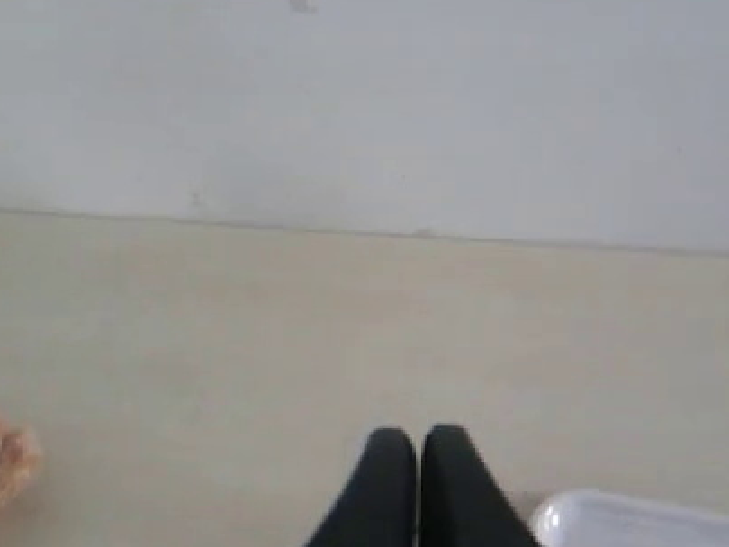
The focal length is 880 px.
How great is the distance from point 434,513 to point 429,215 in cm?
68.0

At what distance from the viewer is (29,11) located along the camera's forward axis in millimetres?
745

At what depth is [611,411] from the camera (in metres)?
0.60

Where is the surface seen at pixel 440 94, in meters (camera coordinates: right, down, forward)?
(0.059, -0.139, 0.681)

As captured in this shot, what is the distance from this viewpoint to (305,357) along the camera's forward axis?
69.1cm

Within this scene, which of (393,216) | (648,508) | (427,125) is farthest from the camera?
(393,216)

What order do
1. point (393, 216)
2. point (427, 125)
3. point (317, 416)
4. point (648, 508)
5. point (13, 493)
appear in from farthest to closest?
point (393, 216), point (427, 125), point (317, 416), point (13, 493), point (648, 508)

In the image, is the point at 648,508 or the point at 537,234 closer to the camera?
the point at 648,508

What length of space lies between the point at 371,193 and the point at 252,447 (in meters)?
0.25

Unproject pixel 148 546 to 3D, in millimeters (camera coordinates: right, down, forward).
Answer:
(-136, 172, 580)

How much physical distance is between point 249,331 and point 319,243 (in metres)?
0.12

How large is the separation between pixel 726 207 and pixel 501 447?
0.27m

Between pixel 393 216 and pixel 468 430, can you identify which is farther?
pixel 393 216

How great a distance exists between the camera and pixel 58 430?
2.200 feet

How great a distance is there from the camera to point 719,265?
698 mm

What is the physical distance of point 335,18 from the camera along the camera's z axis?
2.176 feet

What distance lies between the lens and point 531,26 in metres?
0.62

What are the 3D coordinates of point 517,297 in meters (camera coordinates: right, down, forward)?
(0.123, 0.020, 0.706)

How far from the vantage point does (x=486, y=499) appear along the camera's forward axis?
94 millimetres

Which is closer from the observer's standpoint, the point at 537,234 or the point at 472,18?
the point at 472,18

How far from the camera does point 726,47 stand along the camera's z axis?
1.930 feet

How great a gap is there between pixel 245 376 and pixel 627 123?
0.35 m

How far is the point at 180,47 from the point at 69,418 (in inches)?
11.86
